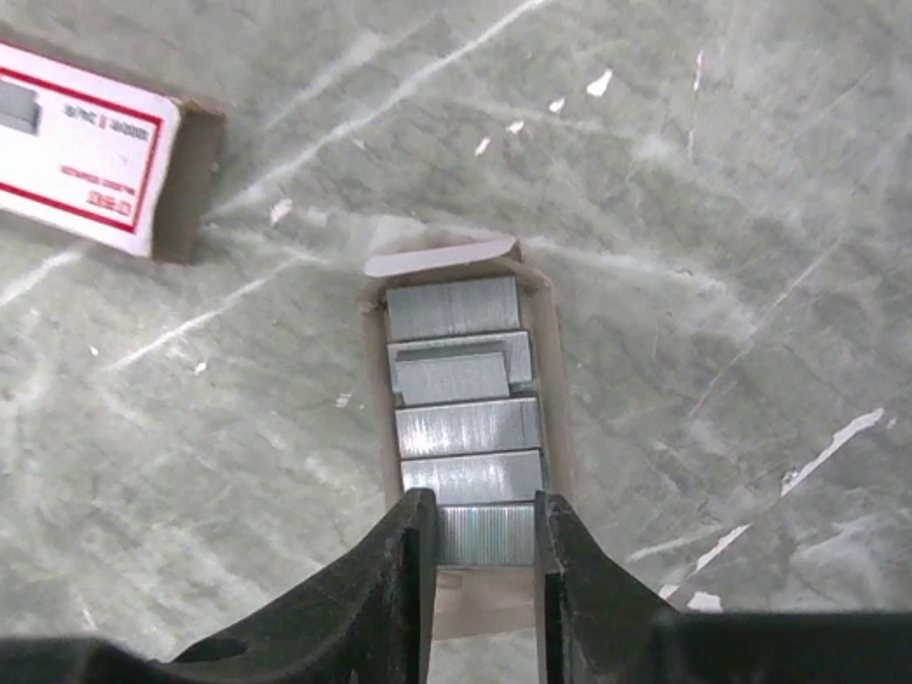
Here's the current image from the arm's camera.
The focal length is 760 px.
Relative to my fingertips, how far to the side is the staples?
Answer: Left: 6mm.
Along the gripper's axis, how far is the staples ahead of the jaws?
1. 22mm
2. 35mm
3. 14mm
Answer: 2
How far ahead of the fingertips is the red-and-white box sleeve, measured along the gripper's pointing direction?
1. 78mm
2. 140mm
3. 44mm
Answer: 1
